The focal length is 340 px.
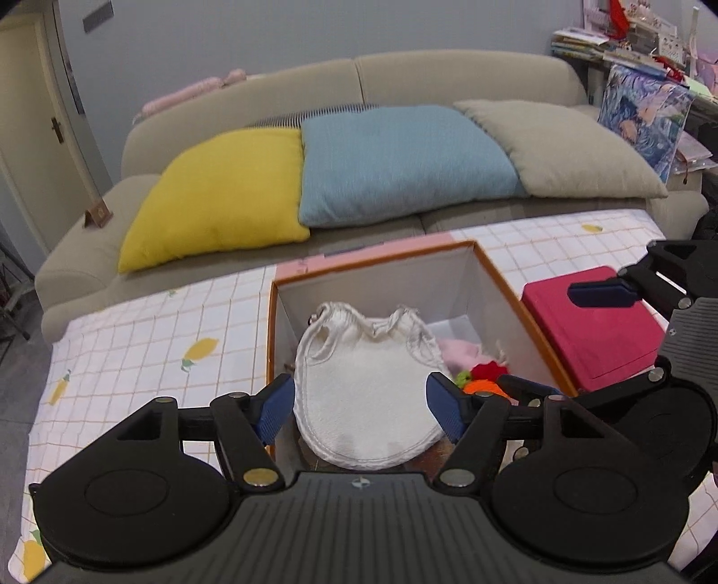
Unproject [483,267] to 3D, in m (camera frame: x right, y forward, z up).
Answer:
(0.122, 0.315, 0.033)

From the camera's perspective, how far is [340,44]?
102.3 cm

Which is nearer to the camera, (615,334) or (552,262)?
(615,334)

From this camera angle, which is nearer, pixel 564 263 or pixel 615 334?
pixel 615 334

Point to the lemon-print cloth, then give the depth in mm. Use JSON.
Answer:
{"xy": [148, 350], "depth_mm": 436}

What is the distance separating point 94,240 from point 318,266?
2.199 ft

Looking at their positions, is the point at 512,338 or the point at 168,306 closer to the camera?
the point at 512,338

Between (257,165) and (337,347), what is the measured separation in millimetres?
490

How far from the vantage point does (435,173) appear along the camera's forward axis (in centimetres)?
53.7

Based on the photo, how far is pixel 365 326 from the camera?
0.935ft

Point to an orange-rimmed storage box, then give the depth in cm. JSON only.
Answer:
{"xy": [498, 278], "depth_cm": 28.8}

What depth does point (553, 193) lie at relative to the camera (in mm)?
539

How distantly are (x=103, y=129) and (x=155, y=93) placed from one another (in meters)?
0.33

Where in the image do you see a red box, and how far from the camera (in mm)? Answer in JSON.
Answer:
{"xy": [592, 328], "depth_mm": 222}

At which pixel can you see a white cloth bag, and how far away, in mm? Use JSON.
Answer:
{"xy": [363, 386], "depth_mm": 253}

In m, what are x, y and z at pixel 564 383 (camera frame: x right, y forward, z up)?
(0.144, 0.200, -0.059)

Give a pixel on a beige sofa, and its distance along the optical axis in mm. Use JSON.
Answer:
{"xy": [448, 81], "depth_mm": 998}

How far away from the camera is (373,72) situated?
98.5 cm

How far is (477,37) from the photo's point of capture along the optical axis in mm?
1018

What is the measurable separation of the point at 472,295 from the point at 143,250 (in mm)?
599

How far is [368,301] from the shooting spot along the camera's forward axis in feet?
1.18

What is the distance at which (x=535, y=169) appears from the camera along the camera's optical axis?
1.733 ft
